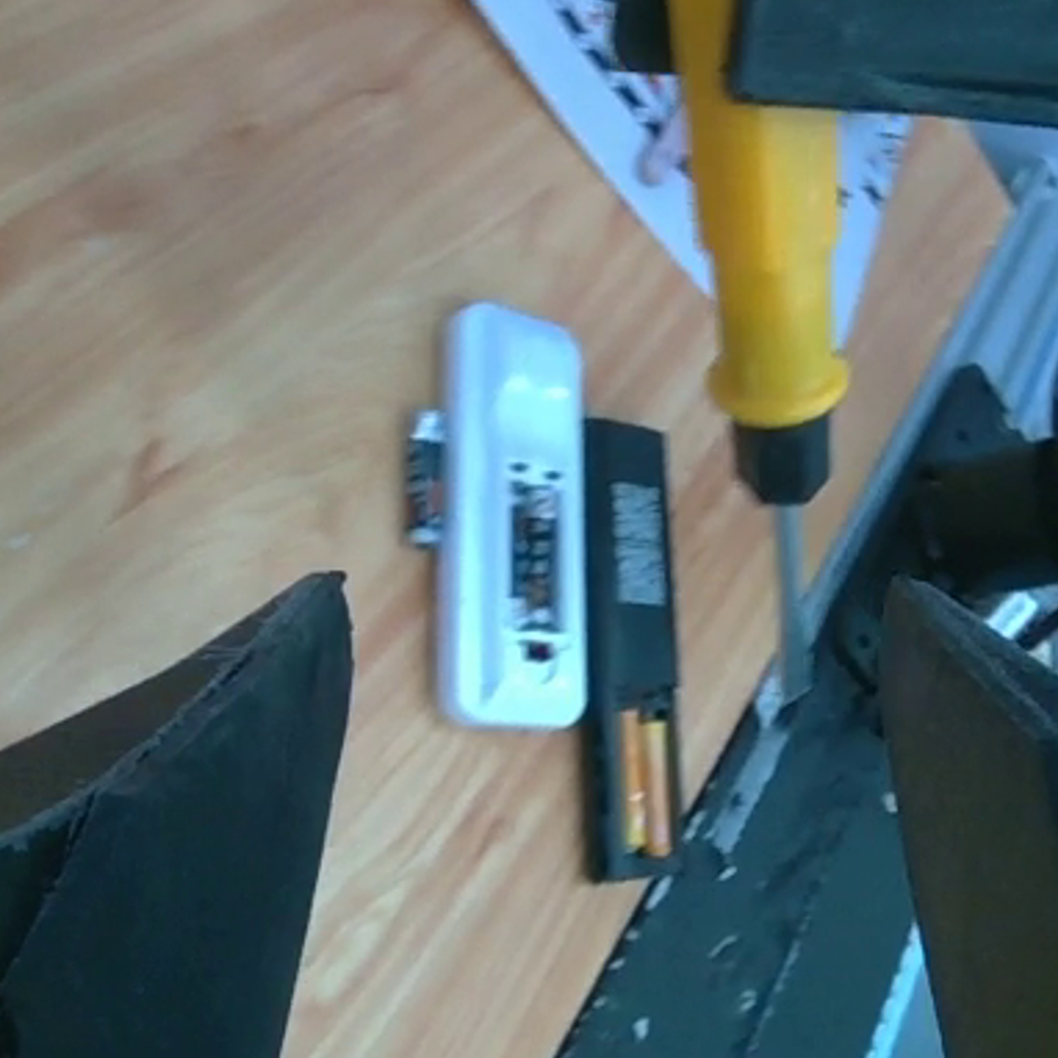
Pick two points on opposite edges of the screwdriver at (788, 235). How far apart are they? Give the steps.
Real size ~ 1.7 cm
Edge pixels: (702, 239), (838, 234)
Size in pixels = sqrt((838 - 702)**2 + (239 - 234)**2) = 136 px
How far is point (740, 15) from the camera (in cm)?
11.9
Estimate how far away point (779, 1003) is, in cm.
41.0
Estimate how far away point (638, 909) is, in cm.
38.6
